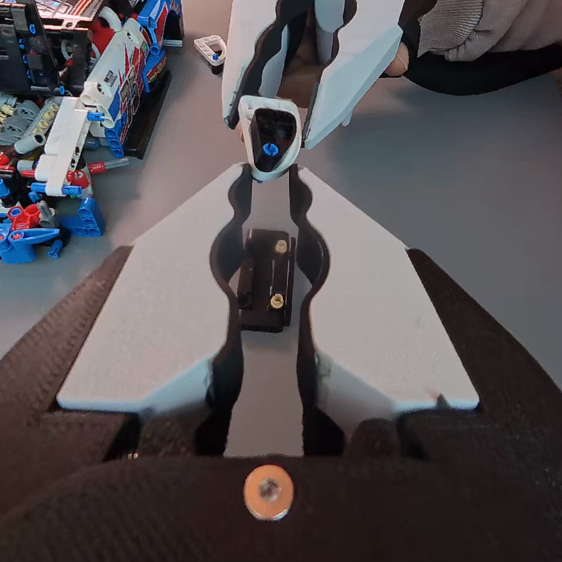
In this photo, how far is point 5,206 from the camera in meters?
0.206

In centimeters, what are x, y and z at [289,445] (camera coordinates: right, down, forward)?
(0.3, 6.3, 18.1)

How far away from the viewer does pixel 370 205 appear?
0.250m

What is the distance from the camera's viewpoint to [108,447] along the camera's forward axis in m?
0.063

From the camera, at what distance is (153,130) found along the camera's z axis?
10.83 inches

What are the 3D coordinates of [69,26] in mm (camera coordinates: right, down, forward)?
(-126, -152, 220)

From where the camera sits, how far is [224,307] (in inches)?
3.22

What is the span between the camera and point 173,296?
0.275 ft

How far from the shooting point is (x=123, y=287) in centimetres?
8.5

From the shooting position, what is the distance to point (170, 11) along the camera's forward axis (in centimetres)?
30.3

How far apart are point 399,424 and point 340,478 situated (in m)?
0.015

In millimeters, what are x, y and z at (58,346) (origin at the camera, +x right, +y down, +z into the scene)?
(-39, 11, 74)

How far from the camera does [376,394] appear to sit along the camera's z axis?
0.229 feet
